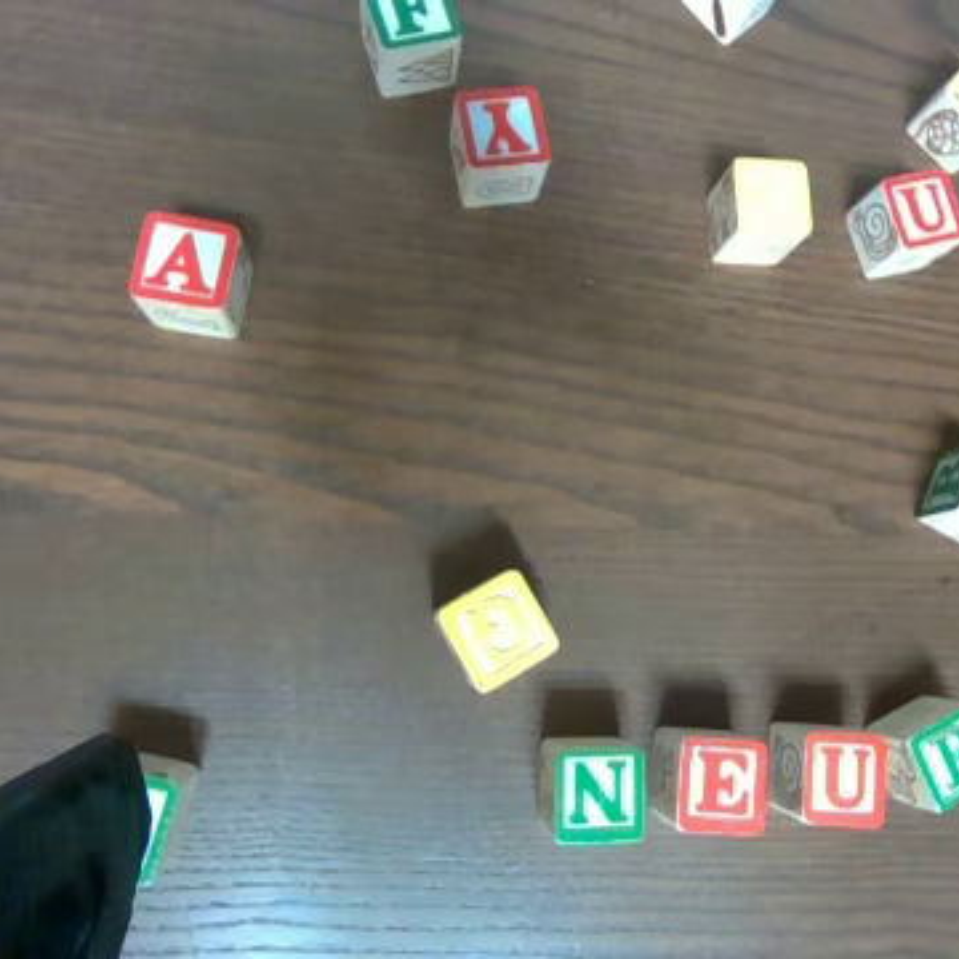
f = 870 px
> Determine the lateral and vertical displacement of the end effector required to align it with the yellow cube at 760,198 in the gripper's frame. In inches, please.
3.0 inches to the right, 1.0 inches up
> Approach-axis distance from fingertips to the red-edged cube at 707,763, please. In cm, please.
14.4 centimeters
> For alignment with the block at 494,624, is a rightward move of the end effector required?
no
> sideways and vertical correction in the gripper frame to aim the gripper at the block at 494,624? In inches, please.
0.8 inches to the left, 3.6 inches down
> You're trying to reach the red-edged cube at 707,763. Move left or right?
right
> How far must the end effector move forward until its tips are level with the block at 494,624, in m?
0.159 meters
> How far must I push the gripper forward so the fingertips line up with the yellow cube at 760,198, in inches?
10.4 inches
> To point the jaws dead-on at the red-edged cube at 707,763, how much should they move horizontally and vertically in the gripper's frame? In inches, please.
2.0 inches to the right, 5.4 inches down
